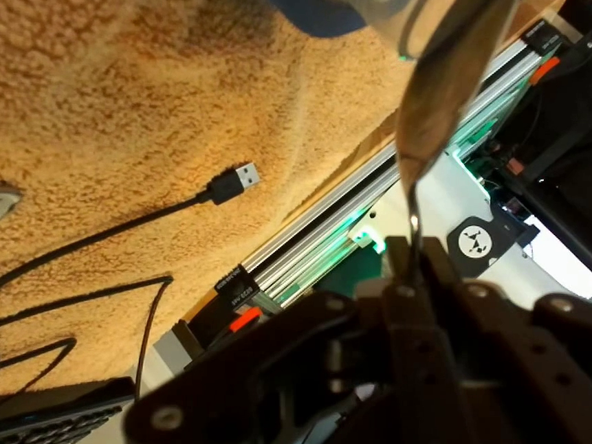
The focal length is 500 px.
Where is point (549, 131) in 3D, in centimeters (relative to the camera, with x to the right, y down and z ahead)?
(46.8, -16.8, 91.4)

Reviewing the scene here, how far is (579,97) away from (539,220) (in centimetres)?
25.4

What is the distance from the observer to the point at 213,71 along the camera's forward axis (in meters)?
0.192

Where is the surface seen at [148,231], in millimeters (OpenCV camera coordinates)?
(-77, 5, 267)

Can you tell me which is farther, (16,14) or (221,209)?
(221,209)

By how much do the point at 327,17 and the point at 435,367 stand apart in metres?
0.126

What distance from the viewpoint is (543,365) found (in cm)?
9.0

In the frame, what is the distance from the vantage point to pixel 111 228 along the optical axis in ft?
0.768

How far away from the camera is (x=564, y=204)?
0.993 metres

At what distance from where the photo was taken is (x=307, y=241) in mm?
557

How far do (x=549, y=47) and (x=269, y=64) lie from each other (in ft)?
1.706

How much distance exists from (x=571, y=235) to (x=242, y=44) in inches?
31.68

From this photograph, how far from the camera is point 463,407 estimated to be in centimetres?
7.8

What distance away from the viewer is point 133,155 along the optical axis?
0.667 ft

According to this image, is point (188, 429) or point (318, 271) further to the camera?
point (318, 271)

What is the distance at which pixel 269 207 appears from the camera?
0.361 meters

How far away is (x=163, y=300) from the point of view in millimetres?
379

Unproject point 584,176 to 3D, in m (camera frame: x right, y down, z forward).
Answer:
(0.585, -0.093, 1.002)

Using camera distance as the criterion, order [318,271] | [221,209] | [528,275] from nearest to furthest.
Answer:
[221,209] < [528,275] < [318,271]

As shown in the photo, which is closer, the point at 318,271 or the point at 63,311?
the point at 63,311

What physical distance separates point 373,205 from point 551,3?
328 mm

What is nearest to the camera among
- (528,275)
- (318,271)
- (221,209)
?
(221,209)

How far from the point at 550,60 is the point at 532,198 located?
0.277m
